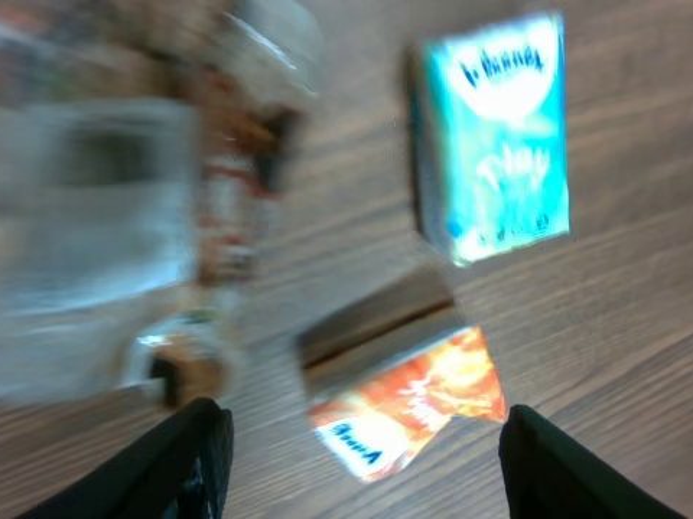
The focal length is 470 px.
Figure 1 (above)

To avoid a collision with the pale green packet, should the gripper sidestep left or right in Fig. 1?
Left
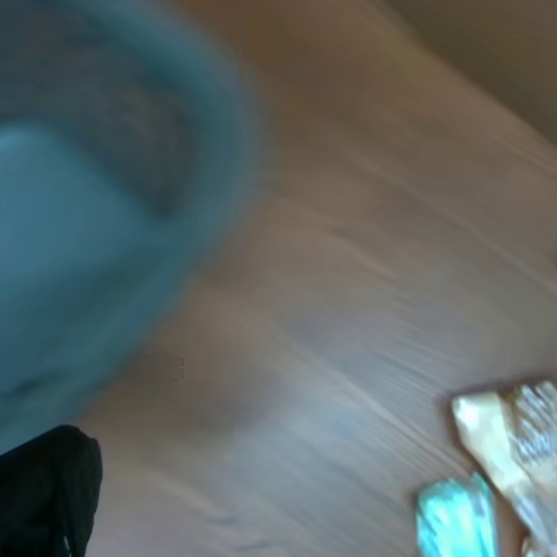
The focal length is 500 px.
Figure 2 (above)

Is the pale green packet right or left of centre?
Right
